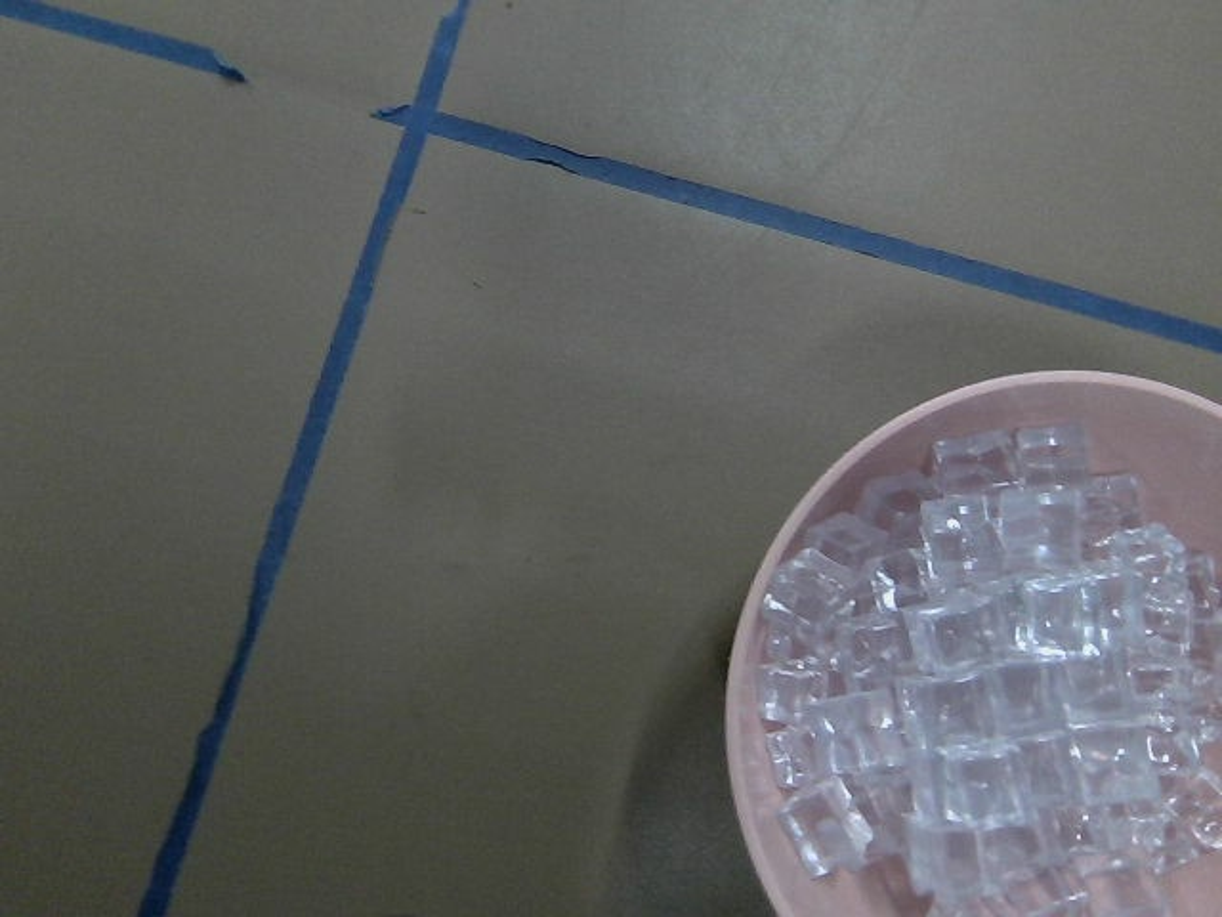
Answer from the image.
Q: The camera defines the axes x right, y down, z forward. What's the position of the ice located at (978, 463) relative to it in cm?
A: (12.2, 0.3, 29.5)
